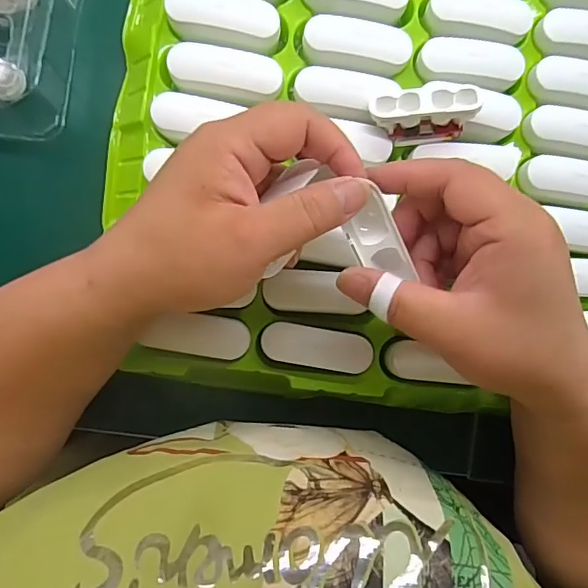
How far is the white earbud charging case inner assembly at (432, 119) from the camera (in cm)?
29.6
